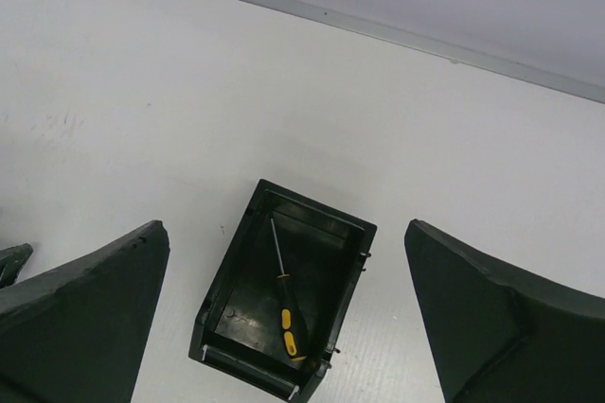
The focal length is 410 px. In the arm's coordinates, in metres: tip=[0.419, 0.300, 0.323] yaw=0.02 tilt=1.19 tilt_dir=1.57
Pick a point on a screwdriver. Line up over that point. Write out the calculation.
Screwdriver: at (288, 304)
Spot straight below the gripper: (283, 281)
Error right in the image ≈ 0.005 m
Error up in the image ≈ -0.022 m
Image right, in the arm's axes = (cos(yaw), sin(yaw)) = (cos(0.02), sin(0.02)) = (1.000, 0.020)
Image up, in the arm's axes = (-sin(yaw), cos(yaw)) = (-0.020, 1.000)
Move = error right × image right + error up × image up = 0.005 × (1.000, 0.020) + (-0.022) × (-0.020, 1.000) = (0.005, -0.022) m
New position = tip + move = (0.419, 0.300) + (0.005, -0.022) = (0.424, 0.278) m
Distance to move = √(0.005² + (-0.022)²) = 0.023 m
Lined up before the move (within 0.02 m)? 0.023 ≥ 0.02, so no
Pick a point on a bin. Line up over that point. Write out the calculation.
Bin: at (227, 266)
Spot straight below the gripper: (283, 281)
Error right in the image ≈ -0.051 m
Error up in the image ≈ 0.010 m
Image right, in the arm's axes = (cos(yaw), sin(yaw)) = (cos(0.02), sin(0.02)) = (1.000, 0.020)
Image up, in the arm's axes = (-sin(yaw), cos(yaw)) = (-0.020, 1.000)
Move = error right × image right + error up × image up = -0.051 × (1.000, 0.020) + 0.010 × (-0.020, 1.000) = (-0.051, 0.009) m
New position = tip + move = (0.419, 0.300) + (-0.051, 0.009) = (0.368, 0.309) m
Distance to move = √((-0.051)² + 0.009²) = 0.052 m
Lined up before the move (within 0.02 m)? 0.052 ≥ 0.02, so no
